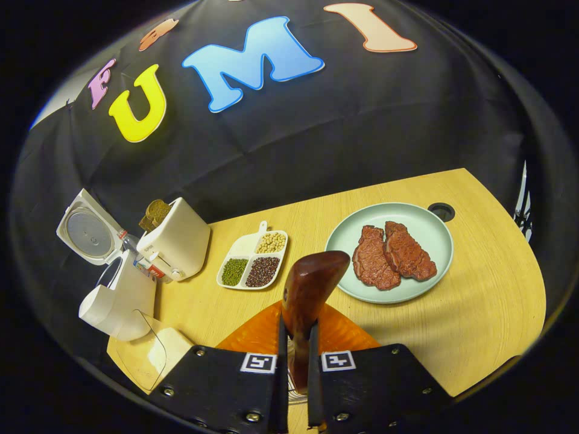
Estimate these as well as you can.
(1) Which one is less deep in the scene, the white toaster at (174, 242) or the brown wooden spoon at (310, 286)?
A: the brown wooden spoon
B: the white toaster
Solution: A
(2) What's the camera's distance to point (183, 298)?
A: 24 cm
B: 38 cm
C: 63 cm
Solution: B
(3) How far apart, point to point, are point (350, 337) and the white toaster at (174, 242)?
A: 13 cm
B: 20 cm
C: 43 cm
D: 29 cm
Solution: C
